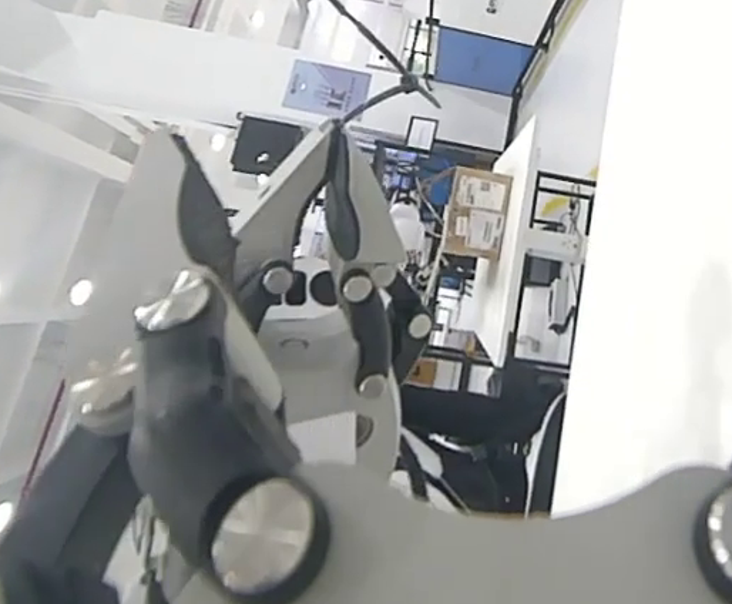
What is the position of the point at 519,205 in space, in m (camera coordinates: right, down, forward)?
(0.381, -0.228, 1.537)

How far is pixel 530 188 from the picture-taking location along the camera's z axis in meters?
1.473

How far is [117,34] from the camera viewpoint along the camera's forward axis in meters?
5.457

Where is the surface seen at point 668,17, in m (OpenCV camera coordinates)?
(0.223, -0.203, 0.408)

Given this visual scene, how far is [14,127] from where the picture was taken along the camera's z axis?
240.95 inches

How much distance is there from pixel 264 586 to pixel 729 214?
0.974 feet

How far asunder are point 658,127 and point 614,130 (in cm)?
11.5

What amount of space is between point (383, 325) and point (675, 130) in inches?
10.54

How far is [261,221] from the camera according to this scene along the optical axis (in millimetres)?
208

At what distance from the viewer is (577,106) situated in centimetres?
316.0

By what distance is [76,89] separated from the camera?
5.569 metres

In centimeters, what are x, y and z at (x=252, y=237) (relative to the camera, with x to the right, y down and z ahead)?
(-3.1, -2.1, 20.9)

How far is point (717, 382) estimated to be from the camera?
298mm

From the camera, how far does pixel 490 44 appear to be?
4.480 meters

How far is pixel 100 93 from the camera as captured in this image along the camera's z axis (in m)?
5.568
